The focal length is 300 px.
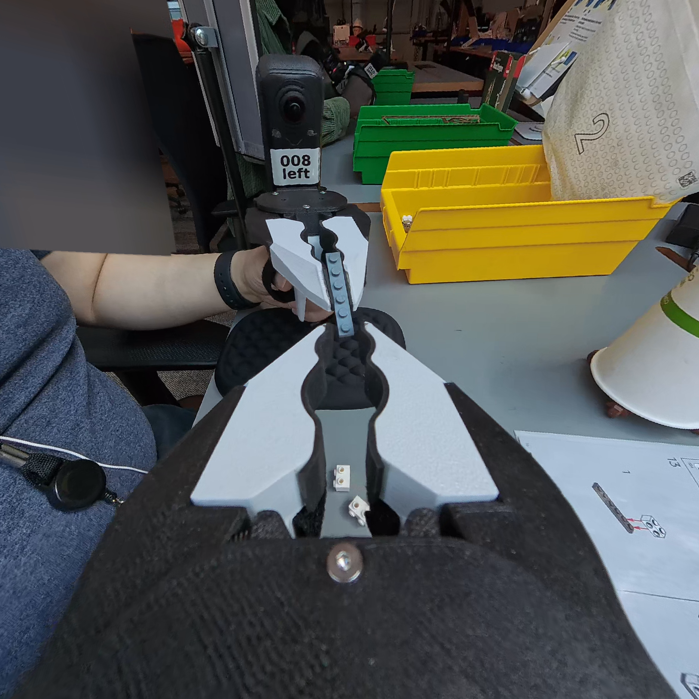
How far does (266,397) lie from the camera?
90 mm

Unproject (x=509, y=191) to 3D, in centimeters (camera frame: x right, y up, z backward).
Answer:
(25.8, 25.5, -49.2)

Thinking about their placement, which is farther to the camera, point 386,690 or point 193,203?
point 193,203

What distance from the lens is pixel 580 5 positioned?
2.475 feet

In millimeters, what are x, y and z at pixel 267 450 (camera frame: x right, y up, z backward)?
(-20, -25, -74)

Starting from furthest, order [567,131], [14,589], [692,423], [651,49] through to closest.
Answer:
[567,131], [651,49], [692,423], [14,589]

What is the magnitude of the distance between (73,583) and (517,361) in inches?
15.10

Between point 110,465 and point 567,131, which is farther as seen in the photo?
point 567,131

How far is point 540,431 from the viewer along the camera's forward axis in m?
0.247

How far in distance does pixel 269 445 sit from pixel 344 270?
0.120m

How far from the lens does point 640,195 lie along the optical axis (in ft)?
1.071

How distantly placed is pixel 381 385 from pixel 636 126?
448 mm

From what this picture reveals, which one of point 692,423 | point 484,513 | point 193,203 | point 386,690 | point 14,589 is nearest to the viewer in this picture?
point 386,690

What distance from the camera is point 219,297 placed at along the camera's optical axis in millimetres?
329

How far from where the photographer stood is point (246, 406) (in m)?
0.087

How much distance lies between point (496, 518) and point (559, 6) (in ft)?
16.769

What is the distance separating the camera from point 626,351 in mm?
238

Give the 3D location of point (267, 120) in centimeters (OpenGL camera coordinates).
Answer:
(-5.8, 16.0, -21.3)

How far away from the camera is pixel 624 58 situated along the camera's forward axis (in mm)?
329

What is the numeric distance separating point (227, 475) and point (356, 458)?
180 mm

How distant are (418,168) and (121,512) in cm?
53.7

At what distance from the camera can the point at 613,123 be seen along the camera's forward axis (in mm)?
344

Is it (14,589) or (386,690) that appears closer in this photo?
(386,690)
